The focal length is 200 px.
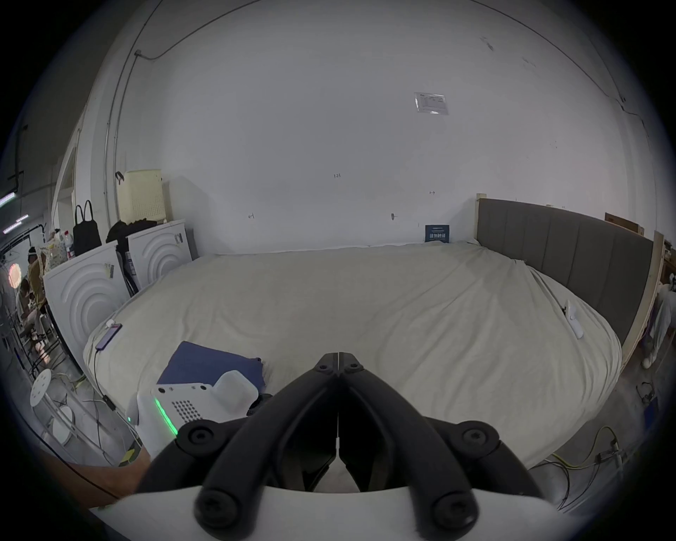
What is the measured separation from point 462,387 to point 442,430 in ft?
1.098

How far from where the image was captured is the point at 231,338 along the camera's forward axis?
1.513 ft

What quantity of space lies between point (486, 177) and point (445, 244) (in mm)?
616

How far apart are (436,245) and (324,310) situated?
89.3 centimetres

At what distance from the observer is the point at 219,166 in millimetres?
1211

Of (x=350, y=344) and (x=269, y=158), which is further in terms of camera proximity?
(x=269, y=158)

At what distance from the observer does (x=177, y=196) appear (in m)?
1.321

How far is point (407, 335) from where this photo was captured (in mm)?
436

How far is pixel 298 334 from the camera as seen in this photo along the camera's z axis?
0.473 metres

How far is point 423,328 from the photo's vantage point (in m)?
0.450

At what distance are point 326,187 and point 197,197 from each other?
1.092m

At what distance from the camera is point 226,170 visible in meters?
1.218

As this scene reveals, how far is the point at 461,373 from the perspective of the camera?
307 millimetres

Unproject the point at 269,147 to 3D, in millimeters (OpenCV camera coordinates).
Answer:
(-465, -840, 1144)

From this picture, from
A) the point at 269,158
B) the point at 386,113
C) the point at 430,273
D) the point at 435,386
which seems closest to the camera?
the point at 435,386

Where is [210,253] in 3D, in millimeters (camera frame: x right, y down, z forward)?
(-1093, -148, 1477)

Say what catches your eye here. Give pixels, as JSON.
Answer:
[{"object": "grey padded headboard", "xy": [564, 262]}, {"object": "phone", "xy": [109, 336]}]

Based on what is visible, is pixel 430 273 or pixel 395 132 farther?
pixel 395 132
